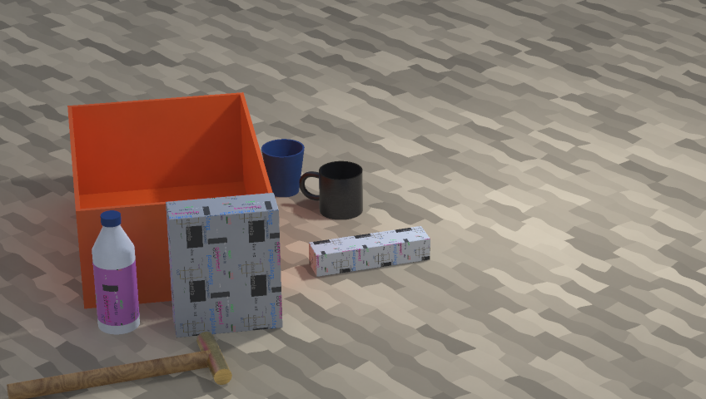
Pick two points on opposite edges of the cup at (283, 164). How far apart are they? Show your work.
True span ≈ 10.4 cm
Edges: (283, 139), (283, 197)
Span in pixels = 197 − 139 = 58 px
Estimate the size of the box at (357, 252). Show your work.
True span ≈ 19.7 cm
Edges: (309, 260), (429, 242)
Span in pixels = √((429 − 309)² + (260 − 242)²) = 121 px
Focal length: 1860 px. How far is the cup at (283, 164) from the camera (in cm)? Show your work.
Depth = focal length × true span / span in pixels = 1860 × 10.4 / 58 = 333.5 cm
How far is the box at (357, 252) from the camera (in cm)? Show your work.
Depth = focal length × true span / span in pixels = 1860 × 19.7 / 121 = 302.8 cm
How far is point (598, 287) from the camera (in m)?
2.926
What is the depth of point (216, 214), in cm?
272.3
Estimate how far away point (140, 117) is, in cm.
318.3
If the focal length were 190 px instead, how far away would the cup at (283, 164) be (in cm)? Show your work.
Depth = focal length × true span / span in pixels = 190 × 10.4 / 58 = 34.1 cm
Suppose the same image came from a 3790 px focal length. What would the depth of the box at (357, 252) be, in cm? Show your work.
Depth = focal length × true span / span in pixels = 3790 × 19.7 / 121 = 617.0 cm
